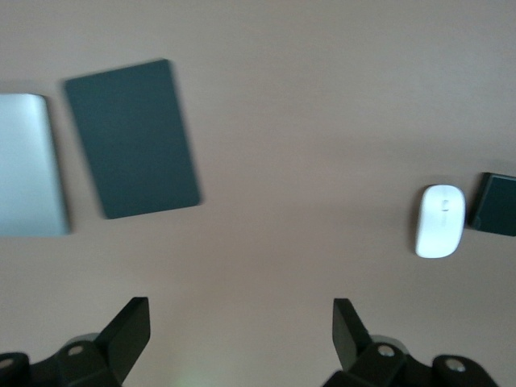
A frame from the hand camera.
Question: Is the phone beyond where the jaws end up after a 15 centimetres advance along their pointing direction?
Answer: Yes.

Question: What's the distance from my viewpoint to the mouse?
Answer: Approx. 44.3 centimetres.

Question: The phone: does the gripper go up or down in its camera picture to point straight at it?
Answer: Up.

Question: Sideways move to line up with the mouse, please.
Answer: 26.7 centimetres to the right.

